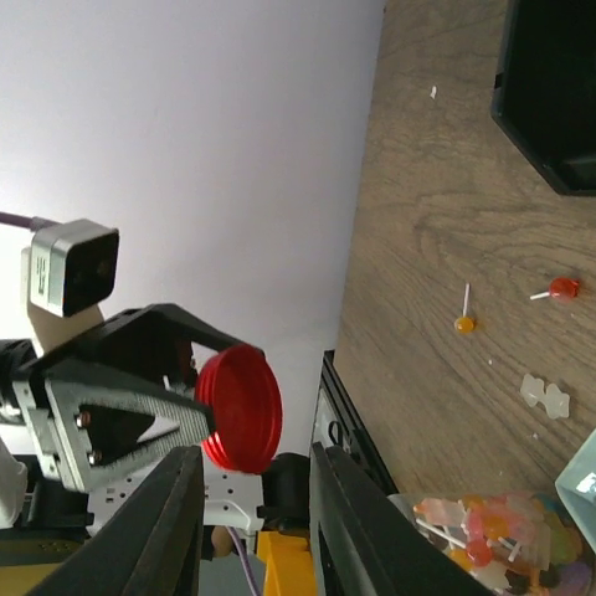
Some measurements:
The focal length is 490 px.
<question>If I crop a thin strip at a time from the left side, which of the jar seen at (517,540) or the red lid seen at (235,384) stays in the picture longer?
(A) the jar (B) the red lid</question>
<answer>A</answer>
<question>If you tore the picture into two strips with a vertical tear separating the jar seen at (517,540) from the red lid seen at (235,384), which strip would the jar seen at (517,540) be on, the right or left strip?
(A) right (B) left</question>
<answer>A</answer>
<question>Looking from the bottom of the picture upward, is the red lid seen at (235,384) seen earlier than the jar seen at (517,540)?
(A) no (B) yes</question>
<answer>A</answer>
